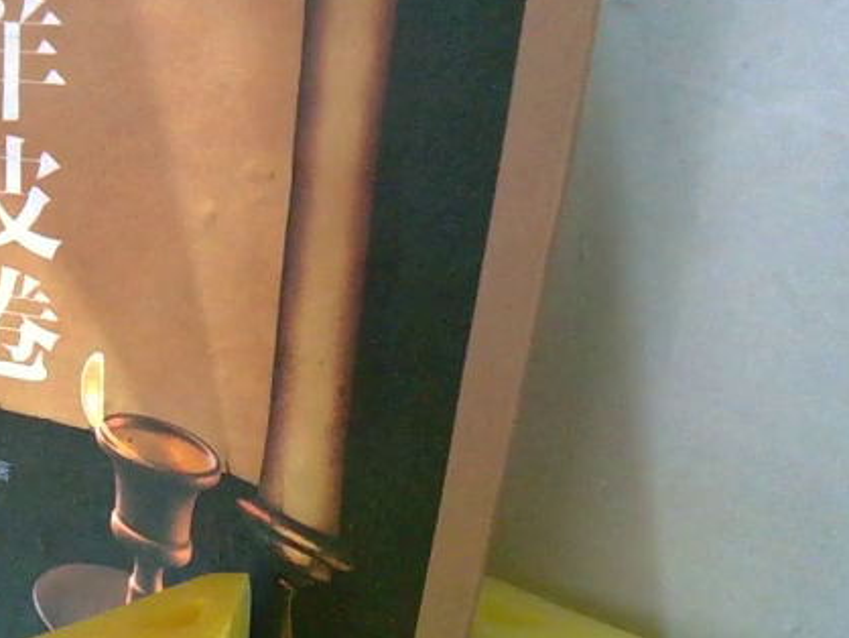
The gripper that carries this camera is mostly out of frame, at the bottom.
the book at (110, 161) lateral side vs the fingertips: left
the book at (110, 161) forward offset from the fingertips along the gripper's pointing direction: 1.9 cm
Up or down in image to aim the fingers at the book at (110, 161): up
